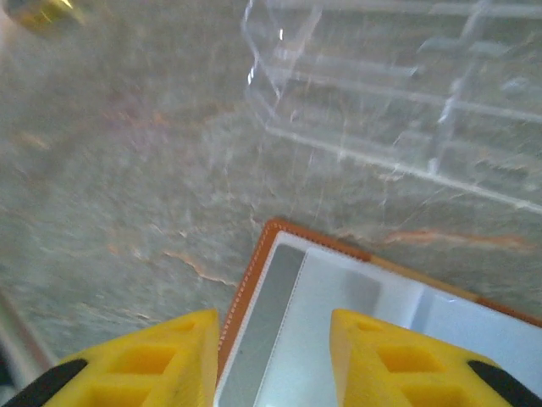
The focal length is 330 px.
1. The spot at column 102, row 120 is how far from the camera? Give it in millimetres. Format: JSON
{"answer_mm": 283}
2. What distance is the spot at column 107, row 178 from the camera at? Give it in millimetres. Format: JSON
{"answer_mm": 259}
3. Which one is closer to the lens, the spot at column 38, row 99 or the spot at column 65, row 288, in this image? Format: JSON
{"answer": "spot at column 65, row 288"}
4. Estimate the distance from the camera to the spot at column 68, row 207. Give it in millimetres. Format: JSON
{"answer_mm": 273}
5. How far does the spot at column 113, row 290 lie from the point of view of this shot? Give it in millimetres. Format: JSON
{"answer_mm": 223}
